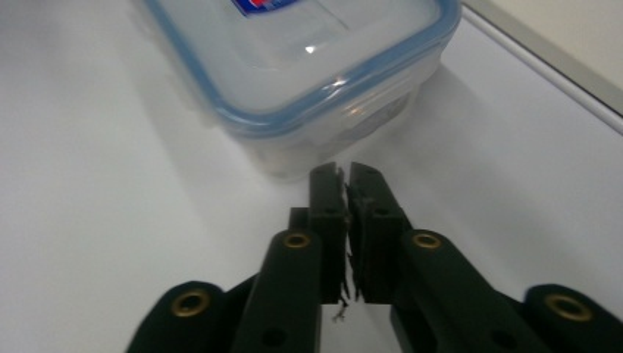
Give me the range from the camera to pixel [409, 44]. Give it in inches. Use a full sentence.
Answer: The distance between the lens and pixel [409, 44] is 4.1 in.
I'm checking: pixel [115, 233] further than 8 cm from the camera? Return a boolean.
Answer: True
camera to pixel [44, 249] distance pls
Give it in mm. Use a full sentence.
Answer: The distance between the lens and pixel [44, 249] is 131 mm.
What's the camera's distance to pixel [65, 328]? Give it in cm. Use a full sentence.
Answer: Pixel [65, 328] appears at a camera distance of 11.6 cm.
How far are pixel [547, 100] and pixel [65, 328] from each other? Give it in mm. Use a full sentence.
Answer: A straight line from pixel [547, 100] to pixel [65, 328] would be 222 mm long.
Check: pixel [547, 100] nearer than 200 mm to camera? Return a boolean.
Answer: True
